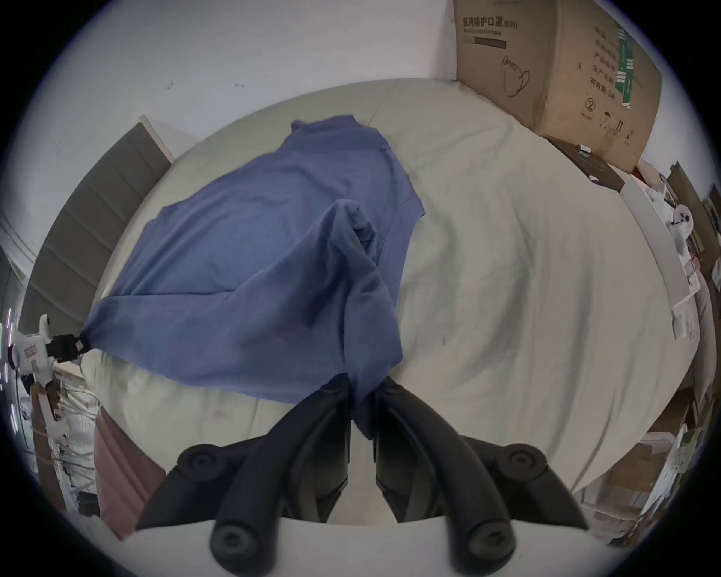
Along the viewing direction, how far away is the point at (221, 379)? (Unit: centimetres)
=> Around 16.5 cm
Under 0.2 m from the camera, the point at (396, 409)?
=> Yes
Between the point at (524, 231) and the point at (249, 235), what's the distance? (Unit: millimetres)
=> Around 327 mm
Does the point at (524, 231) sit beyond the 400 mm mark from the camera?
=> No
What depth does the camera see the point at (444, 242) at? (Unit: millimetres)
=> Around 194 mm
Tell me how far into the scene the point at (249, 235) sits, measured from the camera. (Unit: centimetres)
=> Around 24.4 cm
